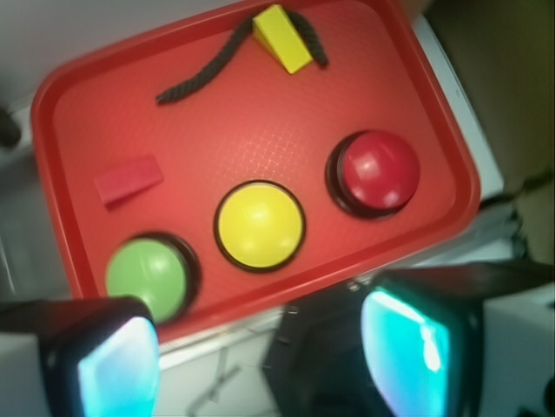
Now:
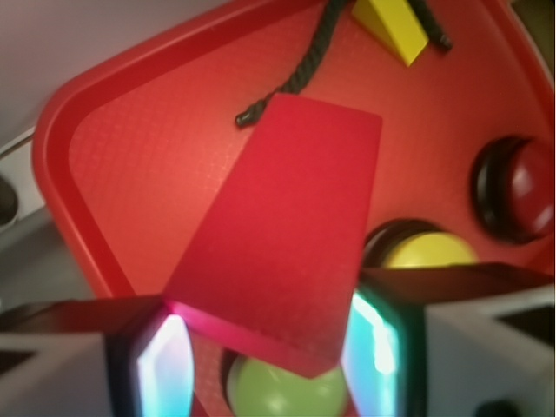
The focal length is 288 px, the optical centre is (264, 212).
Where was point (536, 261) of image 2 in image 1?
[394, 242]
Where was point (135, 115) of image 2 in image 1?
[97, 92]
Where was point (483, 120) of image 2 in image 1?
[352, 119]
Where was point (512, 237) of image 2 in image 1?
[356, 210]
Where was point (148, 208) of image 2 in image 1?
[92, 152]
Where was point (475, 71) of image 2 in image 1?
[353, 81]
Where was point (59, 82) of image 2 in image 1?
[53, 66]
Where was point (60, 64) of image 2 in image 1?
[53, 55]
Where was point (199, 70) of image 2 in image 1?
[142, 67]
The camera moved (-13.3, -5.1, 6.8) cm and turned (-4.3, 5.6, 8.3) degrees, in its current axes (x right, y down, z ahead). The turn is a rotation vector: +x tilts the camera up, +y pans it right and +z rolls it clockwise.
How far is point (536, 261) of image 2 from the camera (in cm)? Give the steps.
In image 1: (394, 242)
Lens distortion: too large to triangulate
Depth by eye ≈ 22.4 cm
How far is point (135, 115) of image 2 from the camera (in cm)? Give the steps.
In image 1: (97, 92)
Lens distortion: too large to triangulate
Depth by eye ≈ 19.5 cm
